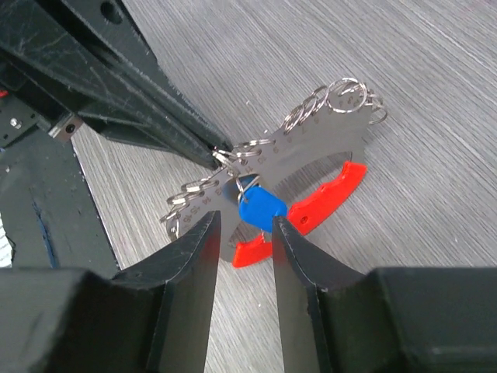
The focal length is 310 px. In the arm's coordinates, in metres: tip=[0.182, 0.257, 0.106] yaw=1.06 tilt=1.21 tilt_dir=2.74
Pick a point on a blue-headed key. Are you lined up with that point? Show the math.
Blue-headed key: at (259, 206)
Spot straight below the gripper: (259, 232)
Offset right in the picture ~ 0.002 m
Offset up in the picture ~ 0.014 m
Picture right, in the arm's axes = (cos(yaw), sin(yaw)) = (cos(1.06), sin(1.06)) = (0.489, 0.872)
Picture up, in the arm's axes = (-sin(yaw), cos(yaw)) = (-0.872, 0.489)
Move = offset right * picture right + offset up * picture up = 0.002 * (0.489, 0.872) + 0.014 * (-0.872, 0.489) = (-0.011, 0.009) m
New position = tip + move = (0.182, 0.257) + (-0.011, 0.009) = (0.171, 0.266) m
Length of the move = sqrt((-0.011)**2 + 0.009**2) = 0.014 m
Lined up (within 0.02 m)? 0.014 < 0.02, so yes
